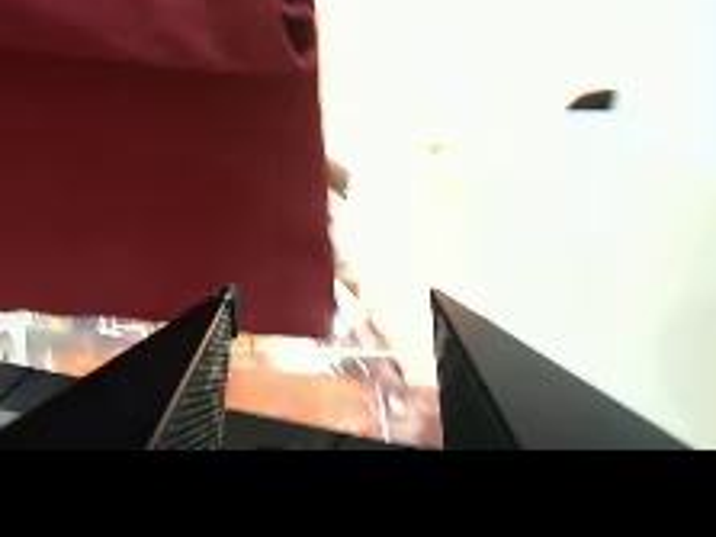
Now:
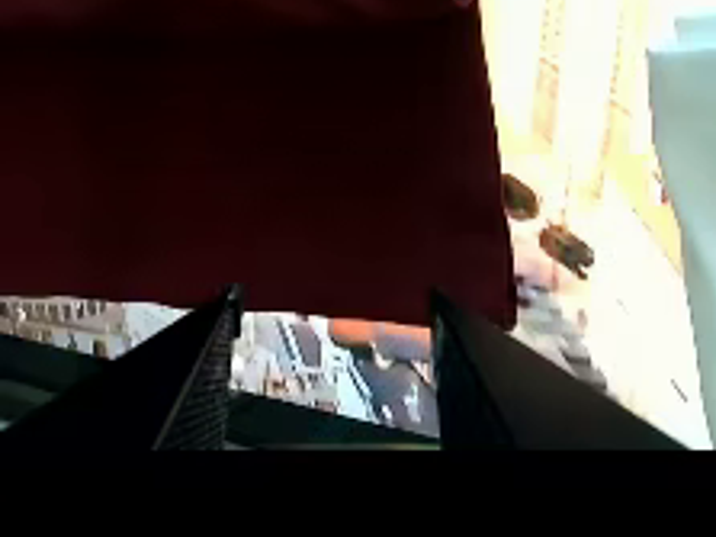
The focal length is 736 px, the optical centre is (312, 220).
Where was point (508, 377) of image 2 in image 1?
on the gripper
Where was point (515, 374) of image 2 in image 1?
on the gripper
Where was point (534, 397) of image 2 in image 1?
on the gripper
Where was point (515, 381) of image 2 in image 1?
on the gripper
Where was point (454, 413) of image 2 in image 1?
on the gripper
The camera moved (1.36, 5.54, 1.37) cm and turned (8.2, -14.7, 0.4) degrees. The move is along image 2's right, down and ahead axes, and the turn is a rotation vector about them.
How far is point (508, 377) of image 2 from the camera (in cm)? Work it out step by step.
In image 1: it moves with the camera, so can't triangulate
Estimated depth ≈ 15.2 cm
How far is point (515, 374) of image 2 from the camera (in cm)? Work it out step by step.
In image 1: it moves with the camera, so can't triangulate
Estimated depth ≈ 15.2 cm
